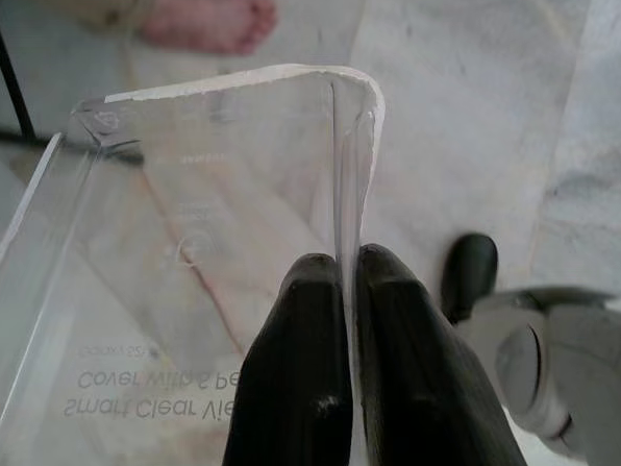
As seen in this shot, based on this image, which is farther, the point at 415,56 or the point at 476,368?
the point at 415,56

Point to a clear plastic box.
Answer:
(185, 269)

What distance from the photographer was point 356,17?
67.0 cm

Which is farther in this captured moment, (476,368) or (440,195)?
(440,195)

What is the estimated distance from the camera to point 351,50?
0.67 meters

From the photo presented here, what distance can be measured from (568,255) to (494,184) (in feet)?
0.49

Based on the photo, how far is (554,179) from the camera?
61.7 centimetres

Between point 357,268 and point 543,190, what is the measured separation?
627mm

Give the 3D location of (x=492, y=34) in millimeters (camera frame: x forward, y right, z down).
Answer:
(636, 275, -300)

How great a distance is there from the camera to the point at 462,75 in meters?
0.64

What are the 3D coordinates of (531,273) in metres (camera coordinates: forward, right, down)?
(0.615, 0.324, 0.059)

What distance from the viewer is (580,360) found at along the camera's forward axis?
0.24 m

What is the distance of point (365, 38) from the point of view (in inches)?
26.24

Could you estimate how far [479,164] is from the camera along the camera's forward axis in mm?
630

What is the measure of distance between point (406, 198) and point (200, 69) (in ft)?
1.34

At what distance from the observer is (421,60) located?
65.0 centimetres

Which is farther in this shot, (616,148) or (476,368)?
(616,148)

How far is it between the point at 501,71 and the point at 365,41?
0.21 meters
